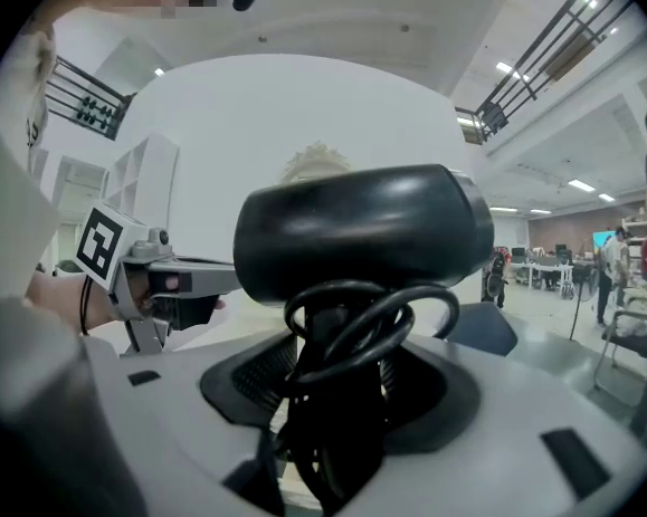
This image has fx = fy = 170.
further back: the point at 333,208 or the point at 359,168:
point at 359,168
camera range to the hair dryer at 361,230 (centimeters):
8.5
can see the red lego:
False
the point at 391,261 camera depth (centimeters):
8.7
